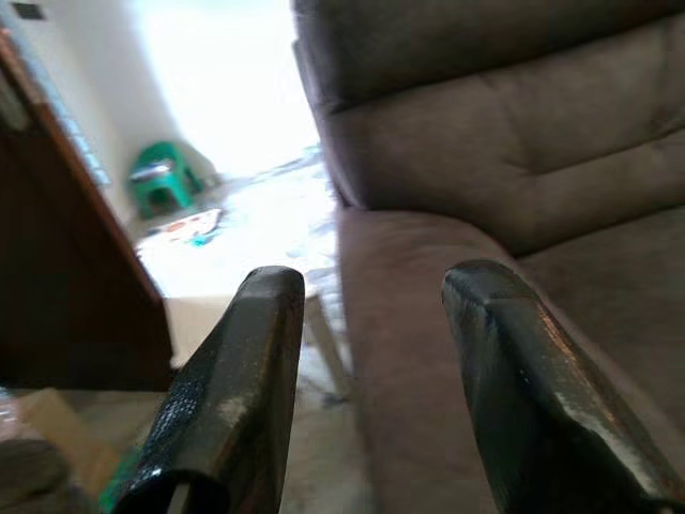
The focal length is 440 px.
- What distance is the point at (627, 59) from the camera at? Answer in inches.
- Somewhere near 29.1 inches.
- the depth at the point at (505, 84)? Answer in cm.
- I'd say 73.2 centimeters.
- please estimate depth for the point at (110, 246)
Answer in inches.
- The point at (110, 246) sits about 40.6 inches away.
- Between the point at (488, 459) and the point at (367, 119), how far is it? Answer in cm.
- Roughly 70.0 centimeters in a straight line.
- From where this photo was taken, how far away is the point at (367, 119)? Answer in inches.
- It's about 28.7 inches away.
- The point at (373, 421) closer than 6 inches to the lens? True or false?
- False.
